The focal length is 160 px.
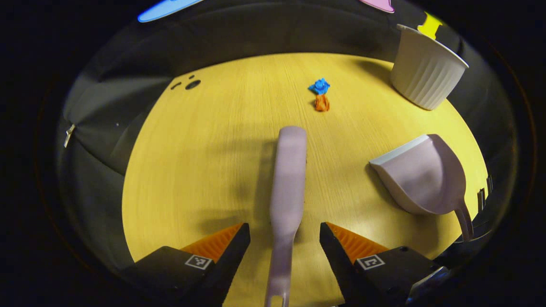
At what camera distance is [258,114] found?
0.924 ft

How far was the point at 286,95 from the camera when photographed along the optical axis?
11.88 inches

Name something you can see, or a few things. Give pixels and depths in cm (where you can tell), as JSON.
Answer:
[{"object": "wooden desktop", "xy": [205, 144], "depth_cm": 26.0}, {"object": "bin", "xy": [426, 70]}, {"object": "lilac dustpan", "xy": [423, 178]}, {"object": "pale lilac small broom", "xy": [287, 197]}]

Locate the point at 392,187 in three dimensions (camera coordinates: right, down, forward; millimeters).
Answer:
(176, 55, 172)

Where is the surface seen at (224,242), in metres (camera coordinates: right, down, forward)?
(-0.039, 0.079, 0.097)

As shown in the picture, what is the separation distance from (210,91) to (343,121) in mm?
323

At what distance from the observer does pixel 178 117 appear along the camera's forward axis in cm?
31.0

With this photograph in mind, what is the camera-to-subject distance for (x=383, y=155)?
0.209 meters

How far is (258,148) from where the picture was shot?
245 mm

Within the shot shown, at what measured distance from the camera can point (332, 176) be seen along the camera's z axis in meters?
0.210

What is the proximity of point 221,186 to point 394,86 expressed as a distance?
50.8 cm

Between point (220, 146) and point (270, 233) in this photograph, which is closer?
point (270, 233)

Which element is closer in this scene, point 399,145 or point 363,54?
point 399,145

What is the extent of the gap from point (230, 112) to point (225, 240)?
262 mm

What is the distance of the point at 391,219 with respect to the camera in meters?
0.161

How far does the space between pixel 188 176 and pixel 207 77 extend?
0.347 meters

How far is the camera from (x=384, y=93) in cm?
29.5

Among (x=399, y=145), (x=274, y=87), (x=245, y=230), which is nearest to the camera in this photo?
(x=245, y=230)
